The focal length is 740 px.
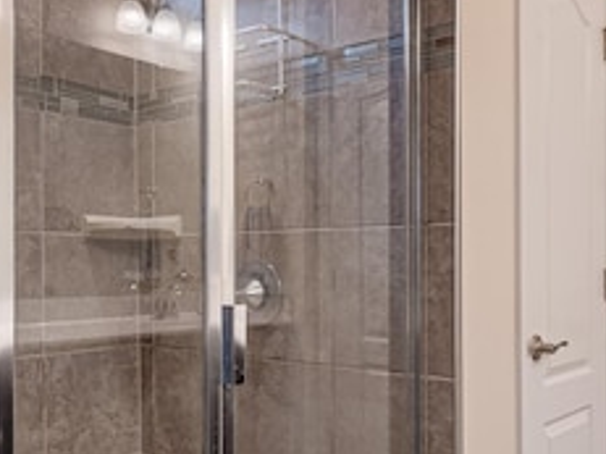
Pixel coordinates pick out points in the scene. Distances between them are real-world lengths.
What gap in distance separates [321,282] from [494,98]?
644 mm

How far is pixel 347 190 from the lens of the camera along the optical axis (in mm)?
1809

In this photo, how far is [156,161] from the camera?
1.66 m

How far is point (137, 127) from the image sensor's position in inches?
67.8

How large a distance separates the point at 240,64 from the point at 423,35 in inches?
22.5

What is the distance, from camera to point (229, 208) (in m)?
1.43

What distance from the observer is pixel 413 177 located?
1831 mm

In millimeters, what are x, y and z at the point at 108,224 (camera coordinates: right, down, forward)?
(-465, -4, 1736)

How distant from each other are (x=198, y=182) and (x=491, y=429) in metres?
0.97

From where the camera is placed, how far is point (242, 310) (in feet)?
4.74

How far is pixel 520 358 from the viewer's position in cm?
194

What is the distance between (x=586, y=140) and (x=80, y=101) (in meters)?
1.58

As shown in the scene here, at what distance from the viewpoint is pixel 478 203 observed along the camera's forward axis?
1825mm

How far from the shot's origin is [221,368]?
4.59 ft

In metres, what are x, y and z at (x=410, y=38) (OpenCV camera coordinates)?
(0.26, -0.46, 1.86)

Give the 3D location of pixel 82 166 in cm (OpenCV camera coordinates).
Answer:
(-52, -14, 171)

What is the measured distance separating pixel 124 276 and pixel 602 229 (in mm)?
1623

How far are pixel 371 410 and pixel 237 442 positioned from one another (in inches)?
17.8
